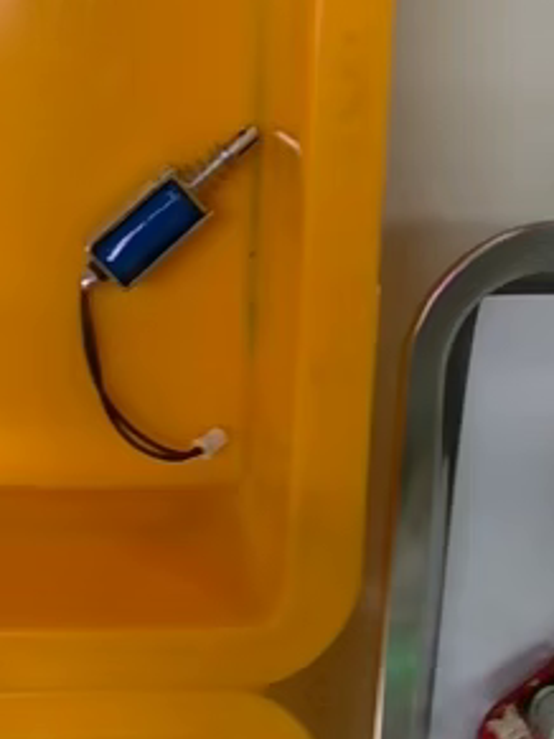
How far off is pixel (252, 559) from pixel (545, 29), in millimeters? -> 156 mm.
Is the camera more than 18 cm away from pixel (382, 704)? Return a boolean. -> True
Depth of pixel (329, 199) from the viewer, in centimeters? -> 19.7 cm.
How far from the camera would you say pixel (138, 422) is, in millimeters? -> 276 mm.
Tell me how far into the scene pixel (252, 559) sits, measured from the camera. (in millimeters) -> 248 mm.
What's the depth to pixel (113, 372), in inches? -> 10.7 in.
